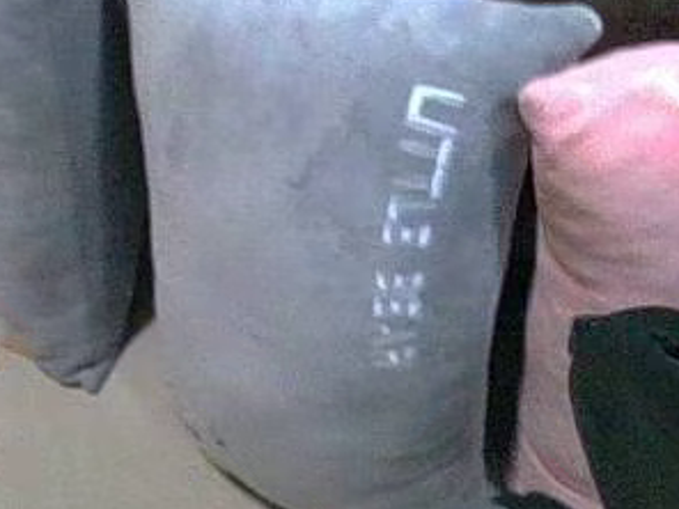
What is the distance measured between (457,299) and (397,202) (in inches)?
2.48

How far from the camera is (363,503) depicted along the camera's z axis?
586mm

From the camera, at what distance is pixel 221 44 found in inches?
18.46

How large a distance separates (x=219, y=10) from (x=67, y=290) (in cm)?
31.7

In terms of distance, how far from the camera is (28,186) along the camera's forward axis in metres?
0.64

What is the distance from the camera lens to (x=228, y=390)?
1.871 ft

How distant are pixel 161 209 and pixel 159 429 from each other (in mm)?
265

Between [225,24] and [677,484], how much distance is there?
415 millimetres

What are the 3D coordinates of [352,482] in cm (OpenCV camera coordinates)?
(0.6, 13.8, 57.1)

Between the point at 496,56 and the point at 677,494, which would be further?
the point at 496,56

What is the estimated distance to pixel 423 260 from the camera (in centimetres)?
45.5

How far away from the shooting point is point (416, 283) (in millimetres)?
463

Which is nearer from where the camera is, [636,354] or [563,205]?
[636,354]

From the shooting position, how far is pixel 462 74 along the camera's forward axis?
1.366 feet

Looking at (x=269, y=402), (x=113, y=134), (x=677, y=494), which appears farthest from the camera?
(x=113, y=134)

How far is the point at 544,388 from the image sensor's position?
22.16 inches

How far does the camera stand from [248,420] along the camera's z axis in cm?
57.7

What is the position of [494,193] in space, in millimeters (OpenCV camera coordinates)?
(68, -27, 437)

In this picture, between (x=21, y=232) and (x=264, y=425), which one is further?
(x=21, y=232)

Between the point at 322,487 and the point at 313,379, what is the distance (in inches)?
3.91

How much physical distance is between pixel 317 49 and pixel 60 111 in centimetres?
23.3

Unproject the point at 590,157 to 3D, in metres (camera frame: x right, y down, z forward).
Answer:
(0.101, -0.040, 0.402)

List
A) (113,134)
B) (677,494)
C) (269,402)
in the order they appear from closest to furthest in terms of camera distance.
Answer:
1. (677,494)
2. (269,402)
3. (113,134)
